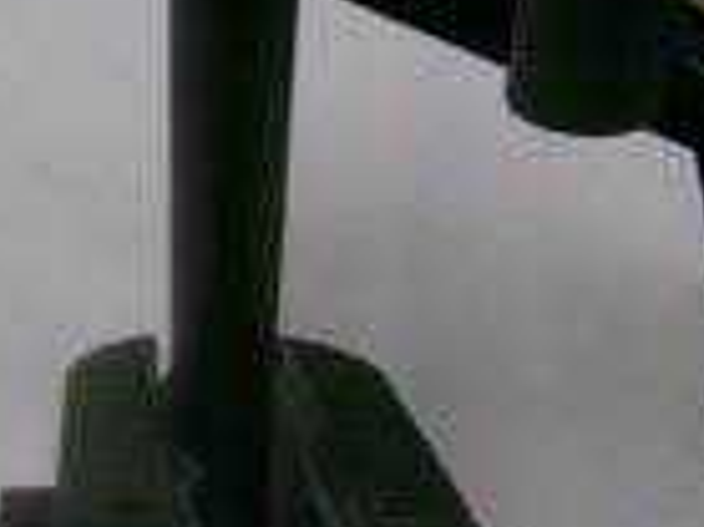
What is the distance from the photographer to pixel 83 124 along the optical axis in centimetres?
31.4

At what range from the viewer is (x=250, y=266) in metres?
0.08

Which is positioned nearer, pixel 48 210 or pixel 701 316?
pixel 48 210

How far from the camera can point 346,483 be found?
0.276 ft

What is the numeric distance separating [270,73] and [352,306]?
21.8 cm

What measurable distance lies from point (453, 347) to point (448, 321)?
0.01 m

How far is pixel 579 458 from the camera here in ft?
0.93

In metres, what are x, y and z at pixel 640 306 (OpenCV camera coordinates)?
(0.086, 0.014, 0.363)

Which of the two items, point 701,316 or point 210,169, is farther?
point 701,316

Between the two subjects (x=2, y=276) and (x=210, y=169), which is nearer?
(x=210, y=169)

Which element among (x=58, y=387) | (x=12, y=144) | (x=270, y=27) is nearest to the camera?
(x=270, y=27)

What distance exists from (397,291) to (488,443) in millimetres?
56

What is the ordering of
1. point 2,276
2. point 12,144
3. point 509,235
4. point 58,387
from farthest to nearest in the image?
point 509,235
point 12,144
point 2,276
point 58,387

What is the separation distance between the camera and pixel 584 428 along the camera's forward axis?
29.5 cm

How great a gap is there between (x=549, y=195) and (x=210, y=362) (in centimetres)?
32.6

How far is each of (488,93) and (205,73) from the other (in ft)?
1.25

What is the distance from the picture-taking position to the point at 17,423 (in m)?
0.21

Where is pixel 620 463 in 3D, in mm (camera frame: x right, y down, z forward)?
(65, 50, 290)

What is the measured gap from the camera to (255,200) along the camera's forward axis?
8.2 cm

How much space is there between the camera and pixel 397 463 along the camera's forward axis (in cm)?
8.8

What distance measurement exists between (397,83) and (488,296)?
126 mm

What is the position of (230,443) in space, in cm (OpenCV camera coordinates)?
(-1.0, 1.5, 8.9)

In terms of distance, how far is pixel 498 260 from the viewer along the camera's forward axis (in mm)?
350
